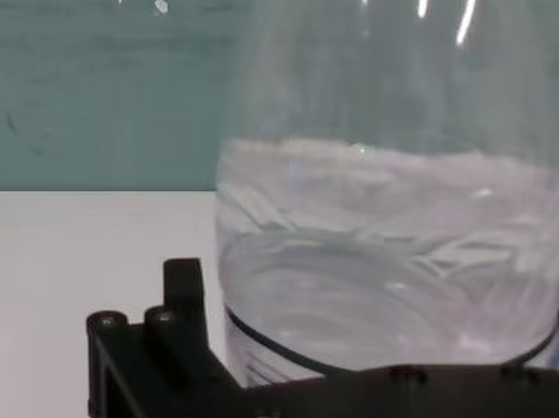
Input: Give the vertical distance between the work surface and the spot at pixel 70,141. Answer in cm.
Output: 3.6 cm
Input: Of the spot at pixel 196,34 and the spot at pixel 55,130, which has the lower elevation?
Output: The spot at pixel 55,130
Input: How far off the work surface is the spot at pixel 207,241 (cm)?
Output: 0.0 cm
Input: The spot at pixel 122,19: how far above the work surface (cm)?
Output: 12.0 cm
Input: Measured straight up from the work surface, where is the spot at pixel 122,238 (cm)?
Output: 0.0 cm
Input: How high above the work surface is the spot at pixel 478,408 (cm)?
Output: 14.8 cm
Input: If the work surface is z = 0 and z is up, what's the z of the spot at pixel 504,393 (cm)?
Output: 14.8 cm
